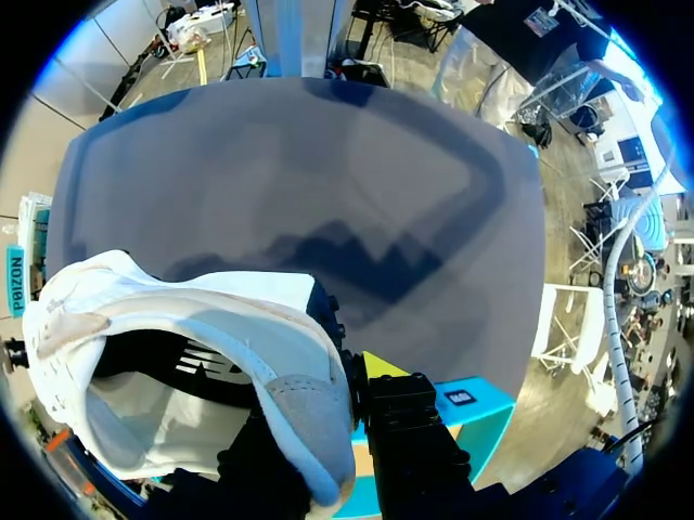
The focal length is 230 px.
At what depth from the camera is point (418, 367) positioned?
0.414 m

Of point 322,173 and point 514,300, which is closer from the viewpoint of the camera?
point 322,173

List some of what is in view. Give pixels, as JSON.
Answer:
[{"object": "sneaker", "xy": [195, 326]}]

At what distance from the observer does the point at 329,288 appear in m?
0.386

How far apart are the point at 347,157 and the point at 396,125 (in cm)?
13.7

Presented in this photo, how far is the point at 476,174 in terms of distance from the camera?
0.429 meters

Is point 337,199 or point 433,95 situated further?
point 433,95

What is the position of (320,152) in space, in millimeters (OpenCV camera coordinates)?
(-45, -206, 379)

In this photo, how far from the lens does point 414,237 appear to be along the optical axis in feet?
1.337

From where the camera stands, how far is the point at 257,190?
0.365 metres

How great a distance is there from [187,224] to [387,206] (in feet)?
1.227

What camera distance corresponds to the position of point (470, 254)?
1.398 feet

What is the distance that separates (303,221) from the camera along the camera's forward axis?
0.379 metres

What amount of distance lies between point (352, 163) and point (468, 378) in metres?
0.532

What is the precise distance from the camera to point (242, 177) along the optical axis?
0.360 meters

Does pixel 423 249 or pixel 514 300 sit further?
pixel 514 300

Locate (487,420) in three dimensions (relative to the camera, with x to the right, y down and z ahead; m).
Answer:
(0.328, 0.358, 0.359)

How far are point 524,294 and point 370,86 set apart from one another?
0.625 meters
